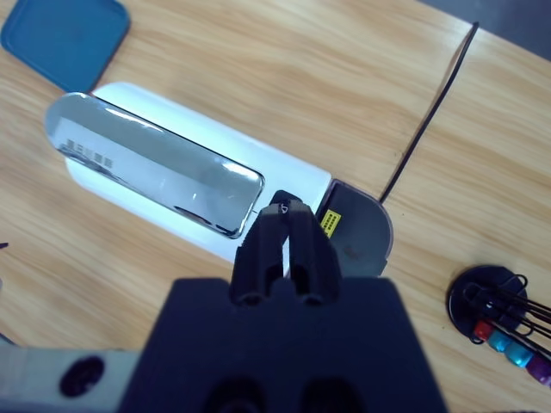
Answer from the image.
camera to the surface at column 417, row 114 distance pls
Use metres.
About 0.371 metres.
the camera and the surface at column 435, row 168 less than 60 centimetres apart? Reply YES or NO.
YES
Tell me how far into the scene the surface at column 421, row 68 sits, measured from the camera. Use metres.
0.369 metres or so.
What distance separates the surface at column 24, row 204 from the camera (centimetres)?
About 43.7 centimetres from the camera.
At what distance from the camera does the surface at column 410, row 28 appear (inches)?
I'd say 14.6 inches.
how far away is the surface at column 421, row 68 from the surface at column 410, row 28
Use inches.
Approximately 2.4 inches.
